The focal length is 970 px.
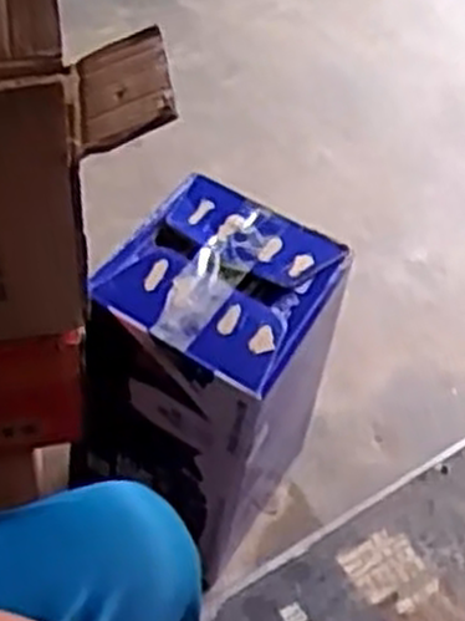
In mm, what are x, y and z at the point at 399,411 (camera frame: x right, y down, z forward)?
(191, 113, 1121)

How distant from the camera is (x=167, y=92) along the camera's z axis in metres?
0.620

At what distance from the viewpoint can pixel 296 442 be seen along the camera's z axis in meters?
1.031

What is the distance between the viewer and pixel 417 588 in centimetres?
88.1

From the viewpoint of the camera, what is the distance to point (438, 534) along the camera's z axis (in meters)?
0.912

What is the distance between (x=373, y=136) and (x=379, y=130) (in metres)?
0.018

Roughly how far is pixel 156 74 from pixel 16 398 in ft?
0.929

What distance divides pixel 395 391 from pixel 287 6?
81.2cm

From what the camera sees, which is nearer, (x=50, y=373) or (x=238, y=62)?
(x=50, y=373)

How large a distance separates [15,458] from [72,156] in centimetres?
31.6

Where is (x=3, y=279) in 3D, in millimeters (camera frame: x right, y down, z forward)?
(-153, -22, 655)

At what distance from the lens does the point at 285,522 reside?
3.354 ft

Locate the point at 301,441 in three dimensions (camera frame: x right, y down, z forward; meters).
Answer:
(0.072, 0.134, 1.032)

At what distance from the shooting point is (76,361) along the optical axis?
74.7 centimetres

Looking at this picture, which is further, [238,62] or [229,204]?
[238,62]

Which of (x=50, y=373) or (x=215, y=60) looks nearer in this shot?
(x=50, y=373)

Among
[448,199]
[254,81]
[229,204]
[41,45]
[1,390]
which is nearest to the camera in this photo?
[41,45]

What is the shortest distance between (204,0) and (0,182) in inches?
48.26

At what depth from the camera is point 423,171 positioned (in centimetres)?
140.9

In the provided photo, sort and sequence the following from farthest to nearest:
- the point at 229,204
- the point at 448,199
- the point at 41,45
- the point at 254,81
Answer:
the point at 254,81, the point at 448,199, the point at 229,204, the point at 41,45

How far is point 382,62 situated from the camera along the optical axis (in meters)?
1.566

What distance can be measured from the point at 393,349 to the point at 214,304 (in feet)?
1.471

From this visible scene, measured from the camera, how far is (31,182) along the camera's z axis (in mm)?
597
